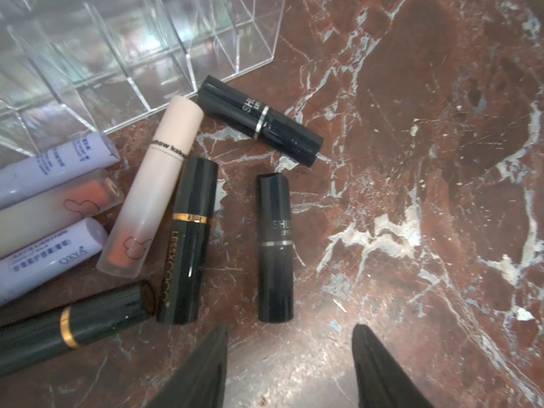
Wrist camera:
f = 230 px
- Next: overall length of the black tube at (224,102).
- Approx. 0.076 meters.
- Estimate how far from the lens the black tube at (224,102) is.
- Approx. 0.131 meters.
